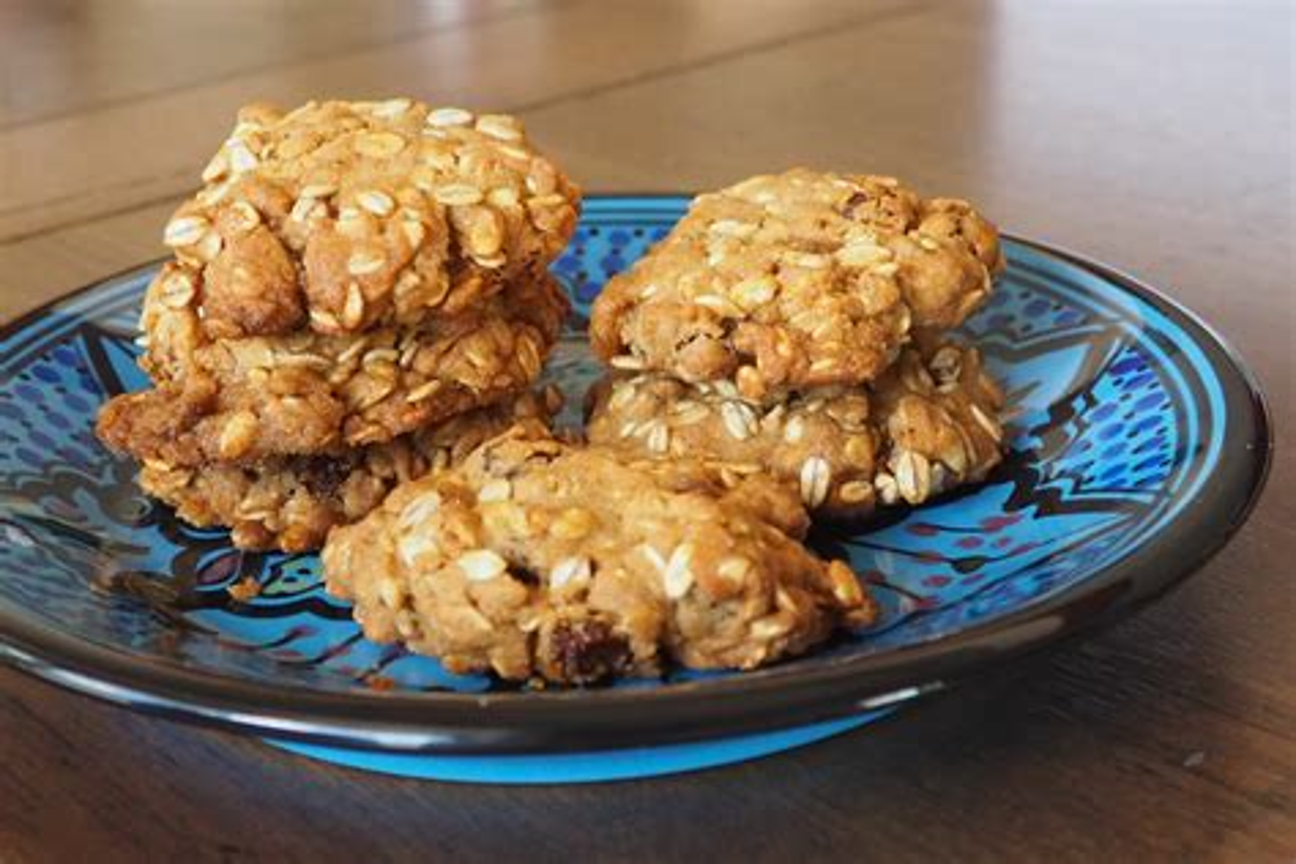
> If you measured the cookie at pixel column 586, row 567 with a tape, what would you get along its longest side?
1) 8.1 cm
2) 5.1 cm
1
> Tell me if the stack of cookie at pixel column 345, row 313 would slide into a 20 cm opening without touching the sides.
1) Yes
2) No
1
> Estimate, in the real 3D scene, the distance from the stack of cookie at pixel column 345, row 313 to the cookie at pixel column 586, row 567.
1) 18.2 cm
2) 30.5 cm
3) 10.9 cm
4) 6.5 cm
4
